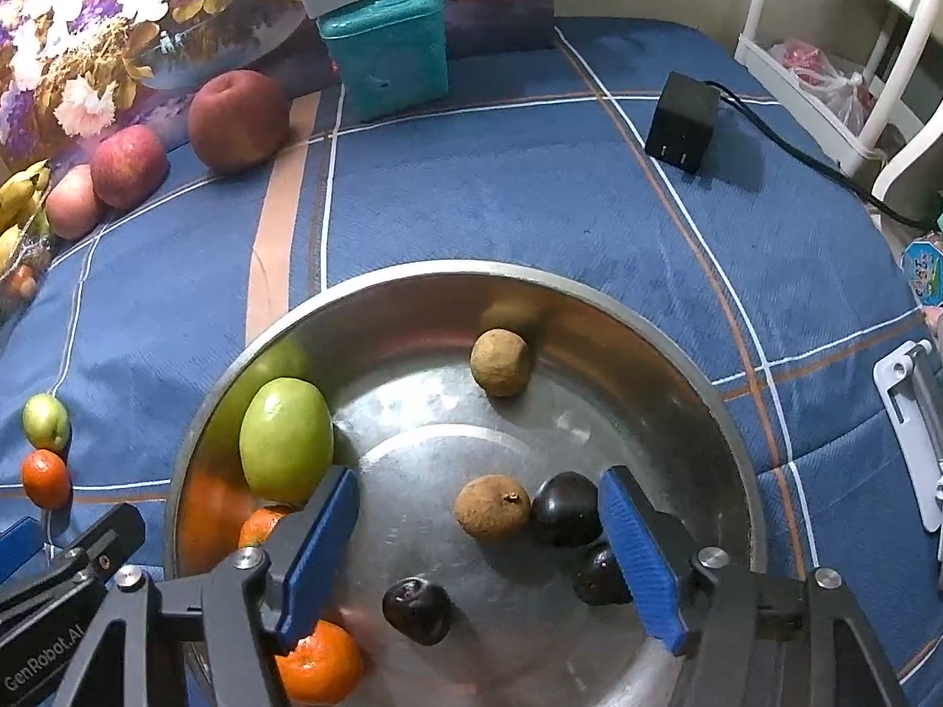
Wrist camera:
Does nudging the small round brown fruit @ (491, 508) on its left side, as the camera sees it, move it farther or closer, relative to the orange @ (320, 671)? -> farther
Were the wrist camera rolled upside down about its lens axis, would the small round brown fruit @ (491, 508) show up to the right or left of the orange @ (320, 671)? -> left
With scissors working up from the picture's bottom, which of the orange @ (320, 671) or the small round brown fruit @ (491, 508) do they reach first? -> the orange
